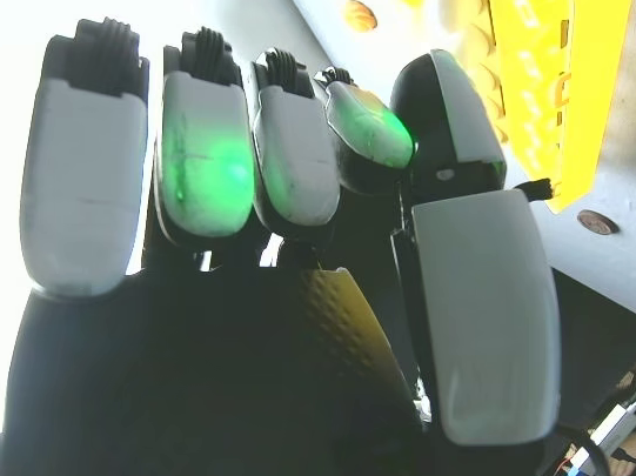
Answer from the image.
How far does the camera sit from the point at (x=626, y=73)? Answer: That's 270mm.
How far does the camera sit from the point at (x=602, y=44)? Answer: That's 236mm.
How far does the camera sit from the point at (x=390, y=35)? Answer: That's 421mm.
How far does the camera sit from the point at (x=553, y=141)? Answer: That's 303mm.
How far does the camera sit from the point at (x=516, y=81)? Answer: That's 289mm.
How far does the camera sit from the point at (x=427, y=26)? Answer: That's 299mm.
what depth is the point at (x=329, y=55) at Answer: It's 576mm away.
